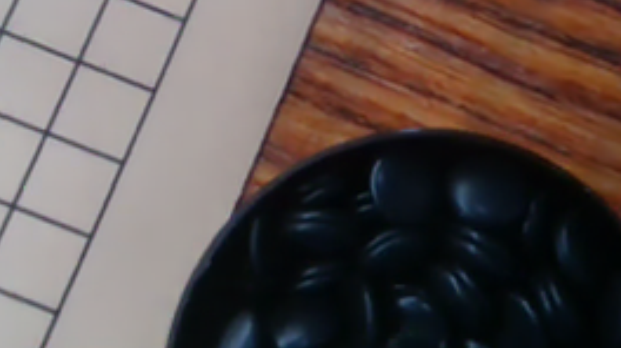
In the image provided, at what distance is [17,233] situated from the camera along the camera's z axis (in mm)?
312

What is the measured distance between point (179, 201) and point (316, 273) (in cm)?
6.1

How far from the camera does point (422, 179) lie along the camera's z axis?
267mm

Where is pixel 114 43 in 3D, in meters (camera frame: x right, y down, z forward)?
(-0.057, -0.038, 0.316)

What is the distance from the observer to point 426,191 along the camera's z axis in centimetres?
26.7

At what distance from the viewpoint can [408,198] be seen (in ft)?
0.876

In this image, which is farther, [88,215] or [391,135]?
[88,215]

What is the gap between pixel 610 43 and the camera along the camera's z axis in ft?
1.020

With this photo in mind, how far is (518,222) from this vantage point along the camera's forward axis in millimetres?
266

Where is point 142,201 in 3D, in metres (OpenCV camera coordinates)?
(-0.048, 0.008, 0.312)

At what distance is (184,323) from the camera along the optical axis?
0.265 m

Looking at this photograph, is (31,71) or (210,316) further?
(31,71)

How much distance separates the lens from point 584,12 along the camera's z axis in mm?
312

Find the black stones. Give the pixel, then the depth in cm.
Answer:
(424,283), 26.8 cm

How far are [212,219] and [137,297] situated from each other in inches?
1.18

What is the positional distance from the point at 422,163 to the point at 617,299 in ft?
0.195
